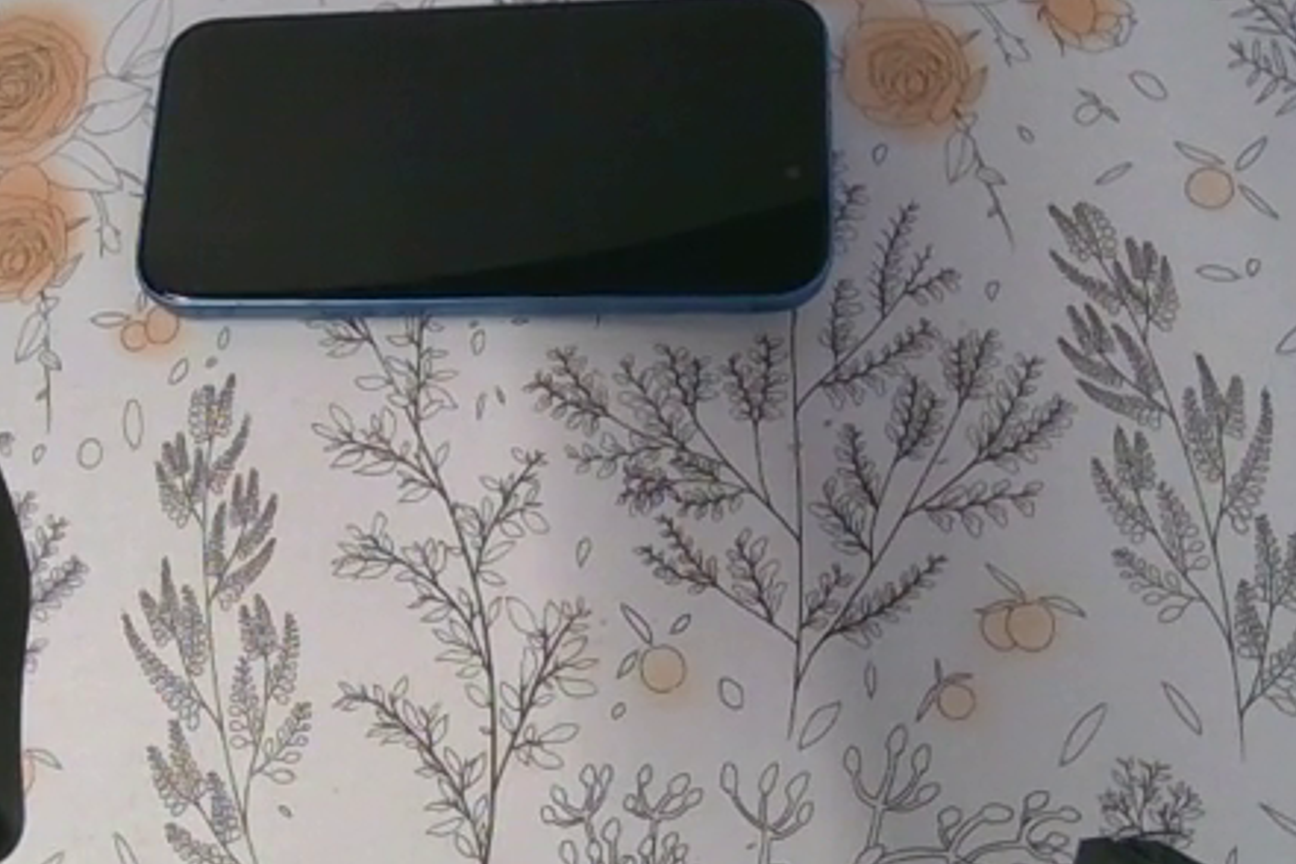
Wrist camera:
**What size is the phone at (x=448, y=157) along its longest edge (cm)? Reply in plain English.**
around 14.5 cm

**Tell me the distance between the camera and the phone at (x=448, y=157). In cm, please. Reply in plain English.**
It's 26.9 cm away.

